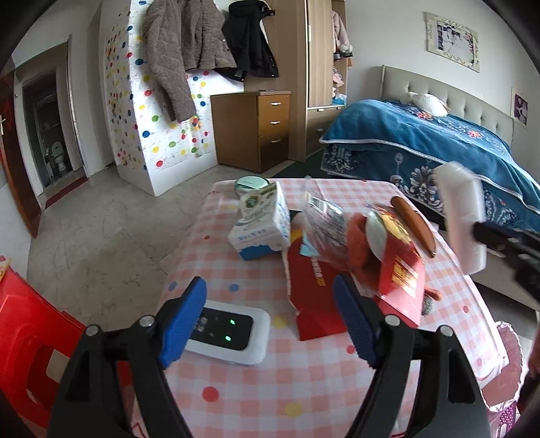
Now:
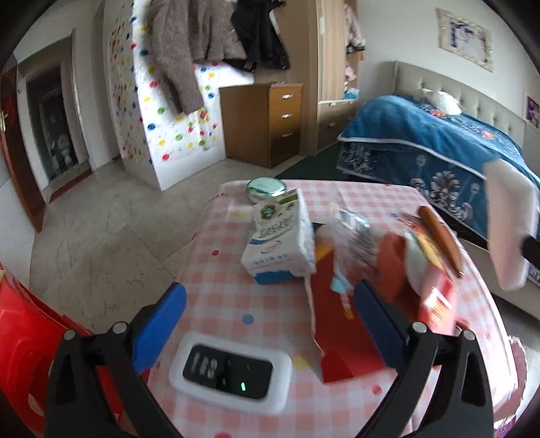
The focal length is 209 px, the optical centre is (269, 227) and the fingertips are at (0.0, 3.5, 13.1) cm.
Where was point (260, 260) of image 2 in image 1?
[243, 236]
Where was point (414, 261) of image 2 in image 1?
[375, 233]
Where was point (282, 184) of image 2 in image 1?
[266, 181]
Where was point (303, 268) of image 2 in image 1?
[279, 242]
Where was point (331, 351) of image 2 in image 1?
[305, 311]
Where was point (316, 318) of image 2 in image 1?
[291, 284]
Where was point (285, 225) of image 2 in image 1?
[265, 209]
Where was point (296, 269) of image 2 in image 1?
[274, 243]
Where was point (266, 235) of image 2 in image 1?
[249, 218]
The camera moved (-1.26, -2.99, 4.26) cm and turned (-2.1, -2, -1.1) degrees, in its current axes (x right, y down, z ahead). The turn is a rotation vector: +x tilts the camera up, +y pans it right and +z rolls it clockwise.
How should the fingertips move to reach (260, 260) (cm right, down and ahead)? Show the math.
Match in image 1: (243, 236)
Lens distortion: small
Corrected for the turn = (243, 236) rotated by (2.1, 2, 1.1) degrees = (250, 228)
Shift in y = 228 - 260 = -32 px
Pixels from centre = 228 - 227 = 1 px
Depth = (focal length × move down - pixels from centre × move ahead) / shift = (209 × (-2.99) - 1 × 4.26) / (-32) = (-624.91 - 4.26) / (-32) = -629.17 / (-32) = 19.7 cm
Right of the camera = (x - centre x) × depth / focal length = (260 - 269) × 19.7 / 209 = -0.8 cm
Down from the camera = (y - centre y) × depth / focal length = (260 - 227) × 19.7 / 209 = 3.1 cm
From the fingertips = (right, down, depth) - fingertips = (-0.8, 3.1, 19.7) - (0.0, 3.5, 13.1) = (-0.8, -0.4, 6.6) cm
Is that point where the fingertips would close? no
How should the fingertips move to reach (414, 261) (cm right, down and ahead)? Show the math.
Match in image 1: (375, 233)
Lens distortion: too large to triangulate
Depth ≈ 15.0 cm
Right of the camera ≈ 12.9 cm
Down from the camera ≈ 3.0 cm
From the fingertips = (right, down, depth) - fingertips = (12.9, 3.0, 15.0) - (0.0, 3.5, 13.1) = (12.9, -0.5, 1.9) cm
Is that point where the fingertips would close? no
